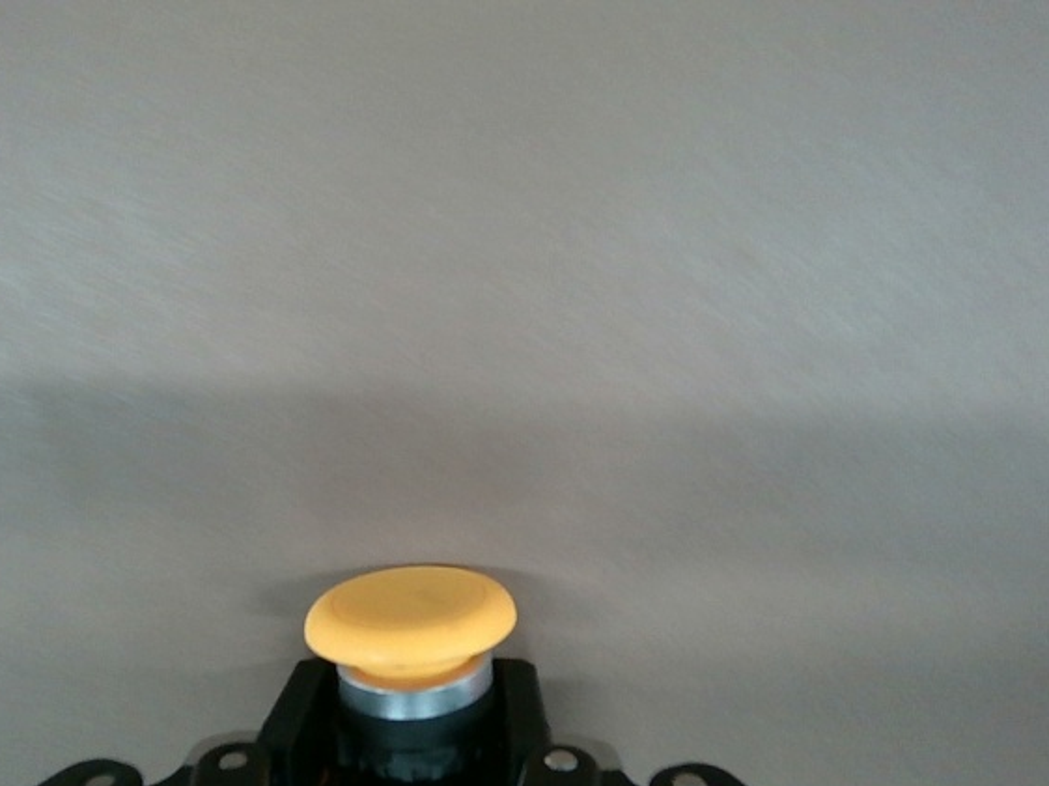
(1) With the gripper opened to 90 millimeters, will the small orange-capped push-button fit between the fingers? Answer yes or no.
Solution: yes
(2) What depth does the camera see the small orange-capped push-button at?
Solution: about 123 millimeters
